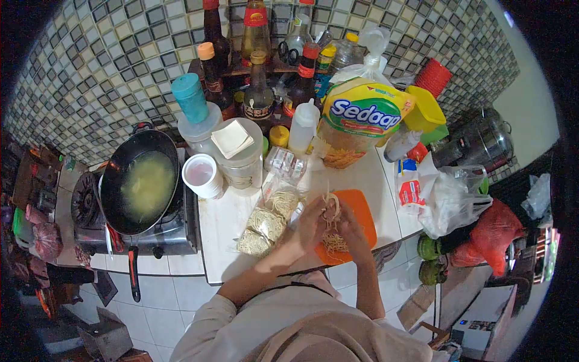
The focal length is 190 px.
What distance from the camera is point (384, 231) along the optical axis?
497 mm

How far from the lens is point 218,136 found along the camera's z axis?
0.272 metres

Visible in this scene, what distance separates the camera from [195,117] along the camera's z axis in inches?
11.67

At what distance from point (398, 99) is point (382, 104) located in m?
0.040

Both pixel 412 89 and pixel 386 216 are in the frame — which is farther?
pixel 386 216

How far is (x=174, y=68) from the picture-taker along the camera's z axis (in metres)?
0.381

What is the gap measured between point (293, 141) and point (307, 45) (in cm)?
23.6

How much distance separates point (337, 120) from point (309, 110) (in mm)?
62

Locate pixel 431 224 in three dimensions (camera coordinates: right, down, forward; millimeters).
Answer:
(502, 129, 465)

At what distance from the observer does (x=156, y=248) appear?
1.618 ft

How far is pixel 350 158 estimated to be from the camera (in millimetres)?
459

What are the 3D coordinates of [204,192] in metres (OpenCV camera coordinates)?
(-0.157, 0.013, 0.350)

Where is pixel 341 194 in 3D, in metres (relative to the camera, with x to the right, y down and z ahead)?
(0.141, 0.020, 0.431)

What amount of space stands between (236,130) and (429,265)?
195.9 centimetres

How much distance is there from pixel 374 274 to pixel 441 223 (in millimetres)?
351

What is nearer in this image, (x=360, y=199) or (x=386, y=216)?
(x=360, y=199)

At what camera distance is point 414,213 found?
1.664 feet

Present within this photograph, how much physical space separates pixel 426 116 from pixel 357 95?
10.34 inches

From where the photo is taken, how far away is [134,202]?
0.455 m

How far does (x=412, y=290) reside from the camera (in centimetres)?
124.4
